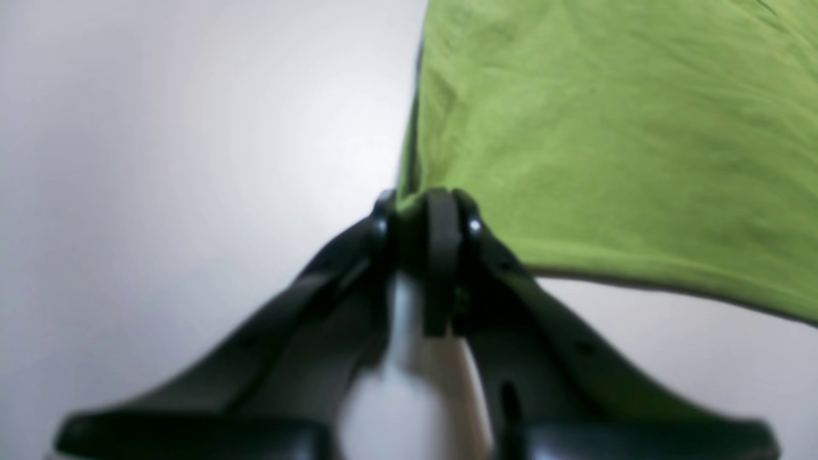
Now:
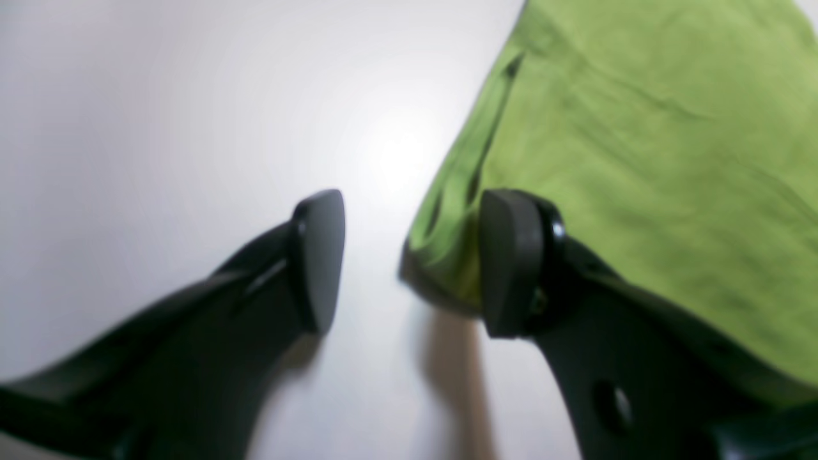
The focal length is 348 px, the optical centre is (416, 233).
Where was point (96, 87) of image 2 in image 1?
out of view
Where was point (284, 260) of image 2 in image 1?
on the gripper
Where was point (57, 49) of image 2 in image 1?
out of view
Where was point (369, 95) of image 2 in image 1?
out of view
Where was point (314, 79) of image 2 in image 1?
out of view
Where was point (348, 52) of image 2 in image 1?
out of view
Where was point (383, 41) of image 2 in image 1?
out of view
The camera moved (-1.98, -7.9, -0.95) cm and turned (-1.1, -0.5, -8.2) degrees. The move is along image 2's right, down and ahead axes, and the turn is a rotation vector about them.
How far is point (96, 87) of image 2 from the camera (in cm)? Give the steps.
Match in image 1: out of view, so can't triangulate
Depth by eye ≈ 13.7 cm
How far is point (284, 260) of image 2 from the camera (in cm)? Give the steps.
Match in image 1: it moves with the camera, so can't triangulate
Depth by eye ≈ 8.0 cm
